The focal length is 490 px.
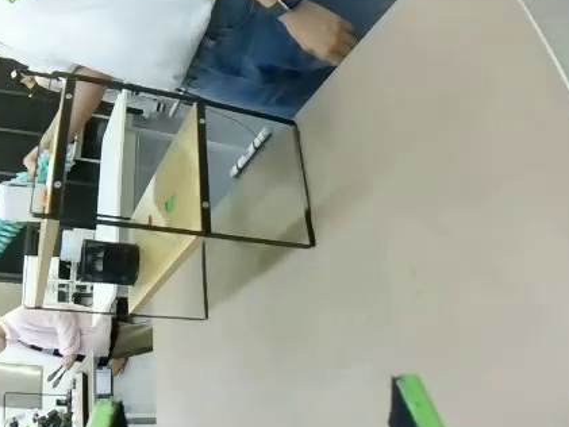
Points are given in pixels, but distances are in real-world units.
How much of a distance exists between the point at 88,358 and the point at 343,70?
2.165m

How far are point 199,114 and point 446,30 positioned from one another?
340 mm

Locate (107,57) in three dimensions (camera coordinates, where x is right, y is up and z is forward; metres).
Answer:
(-0.298, 0.273, 0.767)

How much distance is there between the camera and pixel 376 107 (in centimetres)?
56.4

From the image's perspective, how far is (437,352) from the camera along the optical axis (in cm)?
43.3

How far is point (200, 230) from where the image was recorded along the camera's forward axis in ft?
1.849

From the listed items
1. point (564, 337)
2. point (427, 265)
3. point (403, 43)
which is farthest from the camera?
point (403, 43)

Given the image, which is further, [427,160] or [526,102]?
[427,160]

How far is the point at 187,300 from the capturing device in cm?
105.3

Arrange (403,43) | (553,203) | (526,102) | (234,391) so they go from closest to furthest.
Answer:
(553,203) < (526,102) < (403,43) < (234,391)

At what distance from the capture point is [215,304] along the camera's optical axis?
2.989 feet

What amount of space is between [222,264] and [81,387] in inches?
66.45

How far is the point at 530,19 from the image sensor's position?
14.82 inches

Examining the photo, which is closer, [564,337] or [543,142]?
[564,337]

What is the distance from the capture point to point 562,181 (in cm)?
34.1

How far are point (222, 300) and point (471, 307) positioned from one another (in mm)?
564

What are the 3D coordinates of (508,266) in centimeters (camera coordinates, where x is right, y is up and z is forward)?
(19.0, -4.2, 37.9)

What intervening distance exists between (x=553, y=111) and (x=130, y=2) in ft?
2.046

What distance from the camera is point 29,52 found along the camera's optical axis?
74.9 centimetres

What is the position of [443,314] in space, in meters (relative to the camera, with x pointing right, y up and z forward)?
(0.151, -0.092, 0.434)

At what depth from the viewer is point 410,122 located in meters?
0.510

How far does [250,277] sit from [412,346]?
0.383 meters

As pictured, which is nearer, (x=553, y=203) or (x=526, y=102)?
(x=553, y=203)
